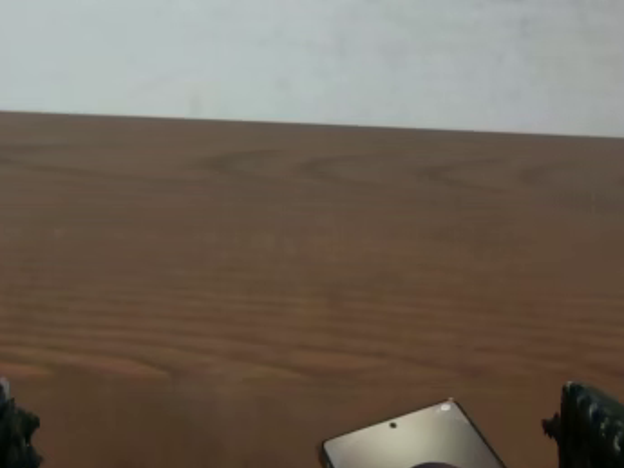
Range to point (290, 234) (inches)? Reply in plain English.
Roughly 17.4 in.

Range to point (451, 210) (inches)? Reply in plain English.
Roughly 19.3 in.

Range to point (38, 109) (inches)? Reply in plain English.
Roughly 23.3 in.

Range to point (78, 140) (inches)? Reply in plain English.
Roughly 21.5 in.

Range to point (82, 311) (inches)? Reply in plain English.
Roughly 13.9 in.

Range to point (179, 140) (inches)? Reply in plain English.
Roughly 22.2 in.

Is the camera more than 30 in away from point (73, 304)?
Nope.

